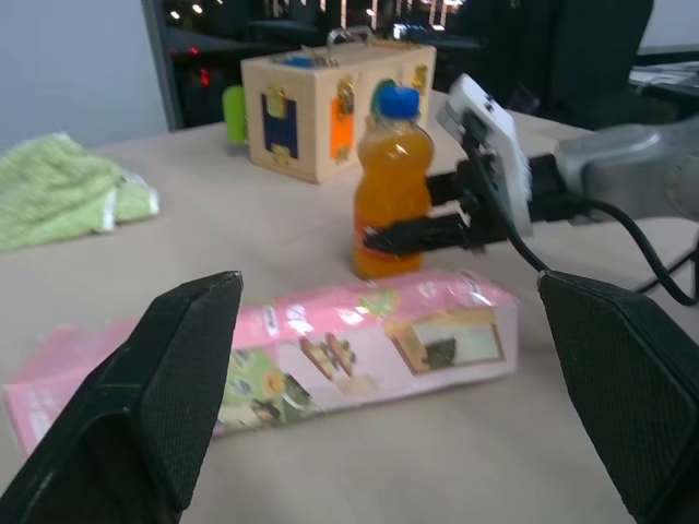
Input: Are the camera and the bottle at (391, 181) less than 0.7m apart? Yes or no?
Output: yes
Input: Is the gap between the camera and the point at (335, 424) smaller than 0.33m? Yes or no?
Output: yes
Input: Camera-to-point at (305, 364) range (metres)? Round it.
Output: 0.22
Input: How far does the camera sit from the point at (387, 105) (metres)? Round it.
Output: 0.27
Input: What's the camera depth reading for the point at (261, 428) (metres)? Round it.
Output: 0.23
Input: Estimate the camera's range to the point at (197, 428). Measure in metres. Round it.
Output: 0.07
